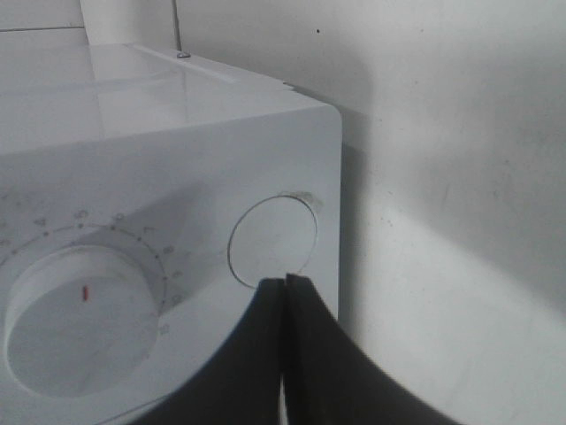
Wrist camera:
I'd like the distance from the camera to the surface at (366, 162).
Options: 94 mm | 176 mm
176 mm
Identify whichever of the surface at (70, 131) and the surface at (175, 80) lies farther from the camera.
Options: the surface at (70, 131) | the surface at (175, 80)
the surface at (175, 80)
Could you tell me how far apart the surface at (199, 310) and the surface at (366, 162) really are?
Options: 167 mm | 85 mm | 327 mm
85 mm
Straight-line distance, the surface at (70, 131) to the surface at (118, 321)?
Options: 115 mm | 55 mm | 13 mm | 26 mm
55 mm
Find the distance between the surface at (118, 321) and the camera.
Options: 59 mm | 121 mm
121 mm
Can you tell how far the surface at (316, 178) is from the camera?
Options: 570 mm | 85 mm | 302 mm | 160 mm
160 mm
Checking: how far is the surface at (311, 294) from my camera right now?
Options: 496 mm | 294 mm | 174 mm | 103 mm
103 mm
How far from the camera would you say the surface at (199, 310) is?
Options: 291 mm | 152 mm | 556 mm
152 mm
